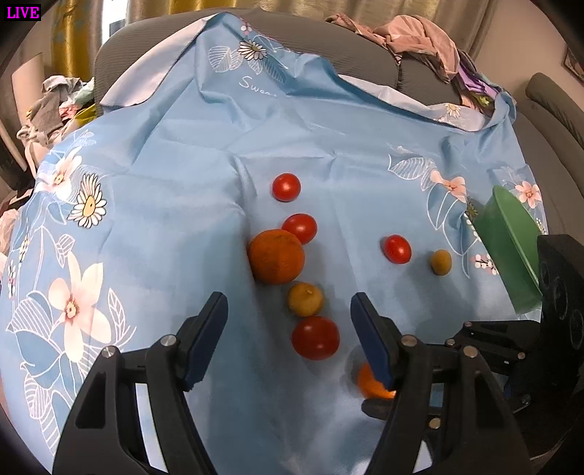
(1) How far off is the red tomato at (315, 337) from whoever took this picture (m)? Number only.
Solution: 0.129
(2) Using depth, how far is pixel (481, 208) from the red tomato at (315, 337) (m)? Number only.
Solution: 0.414
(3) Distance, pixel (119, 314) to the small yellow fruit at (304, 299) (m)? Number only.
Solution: 0.140
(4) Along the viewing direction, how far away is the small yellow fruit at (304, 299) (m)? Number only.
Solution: 0.146
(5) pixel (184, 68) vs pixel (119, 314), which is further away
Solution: pixel (184, 68)
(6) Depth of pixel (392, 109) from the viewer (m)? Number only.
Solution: 0.463
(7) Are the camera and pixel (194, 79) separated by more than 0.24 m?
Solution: yes
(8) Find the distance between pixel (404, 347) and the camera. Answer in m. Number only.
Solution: 0.068
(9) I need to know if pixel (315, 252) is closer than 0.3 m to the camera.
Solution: yes
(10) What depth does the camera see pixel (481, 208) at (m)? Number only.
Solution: 0.315
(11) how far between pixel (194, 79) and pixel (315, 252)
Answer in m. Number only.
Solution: 0.375
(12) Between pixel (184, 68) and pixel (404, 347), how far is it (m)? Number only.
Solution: 0.503
